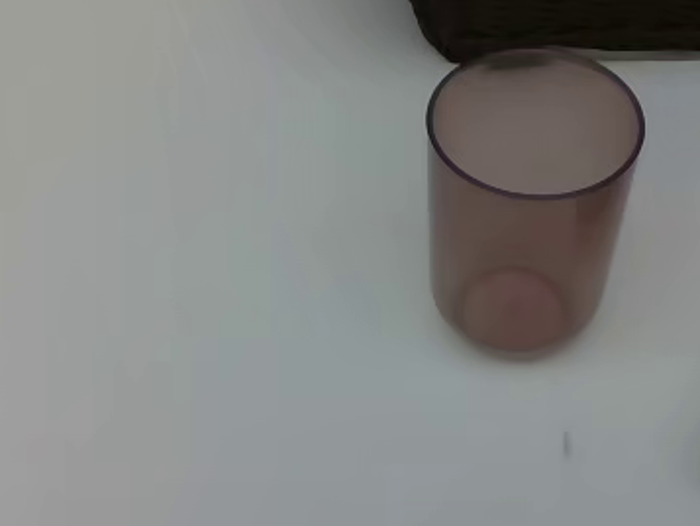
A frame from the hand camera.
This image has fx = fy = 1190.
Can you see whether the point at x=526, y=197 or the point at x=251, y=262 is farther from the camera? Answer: the point at x=251, y=262
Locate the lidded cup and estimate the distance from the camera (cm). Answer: I don't see a lidded cup.
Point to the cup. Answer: x=532, y=197
